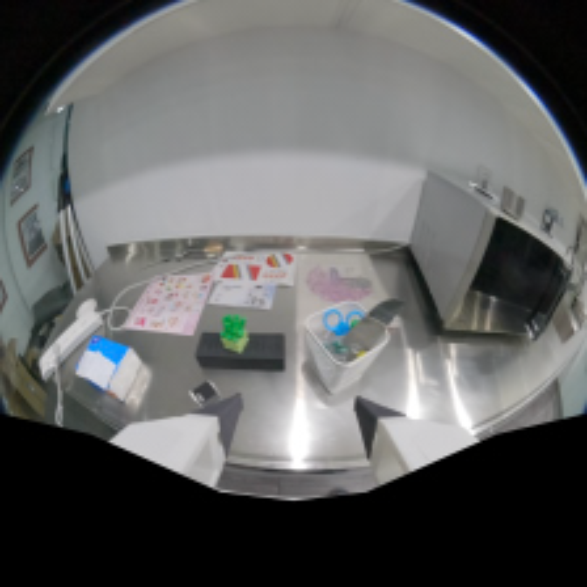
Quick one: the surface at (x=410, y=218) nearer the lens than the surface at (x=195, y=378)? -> Nope.
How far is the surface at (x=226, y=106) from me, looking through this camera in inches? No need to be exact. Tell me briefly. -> The depth at the surface at (x=226, y=106) is 17 inches.
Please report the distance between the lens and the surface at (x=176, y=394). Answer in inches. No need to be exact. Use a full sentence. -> The estimated depth of the surface at (x=176, y=394) from the camera is 13 inches.
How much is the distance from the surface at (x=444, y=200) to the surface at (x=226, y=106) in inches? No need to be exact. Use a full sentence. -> Going straight from the surface at (x=444, y=200) to the surface at (x=226, y=106) covers 24 inches.
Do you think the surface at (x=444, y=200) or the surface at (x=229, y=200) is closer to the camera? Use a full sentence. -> Between the surface at (x=444, y=200) and the surface at (x=229, y=200), the one more in the foreground is the surface at (x=444, y=200).
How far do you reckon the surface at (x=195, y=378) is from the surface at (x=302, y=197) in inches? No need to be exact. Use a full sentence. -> The straight-line distance between the surface at (x=195, y=378) and the surface at (x=302, y=197) is 21 inches.
